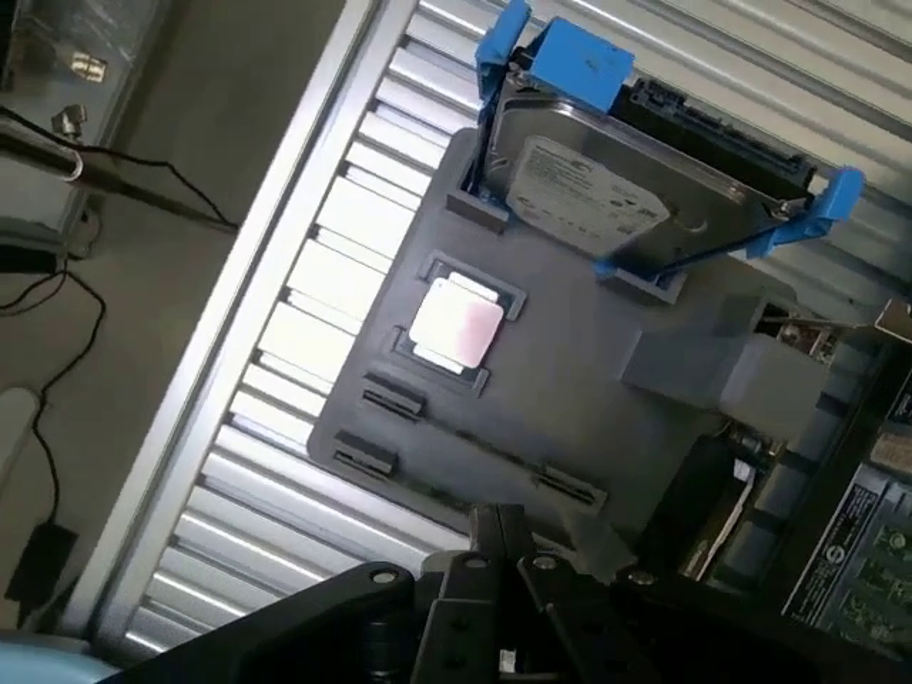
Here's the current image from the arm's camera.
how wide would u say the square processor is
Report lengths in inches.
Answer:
About 1.7 inches, judging by the image.
